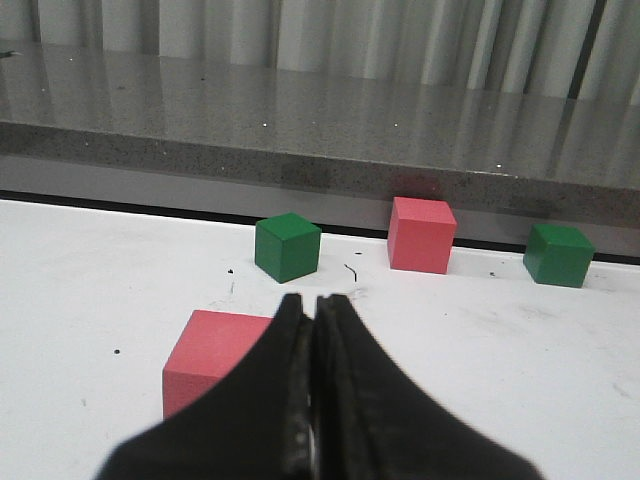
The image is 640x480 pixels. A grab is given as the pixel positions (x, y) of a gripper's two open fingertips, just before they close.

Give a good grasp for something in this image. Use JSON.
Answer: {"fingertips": [[241, 254], [328, 249]]}

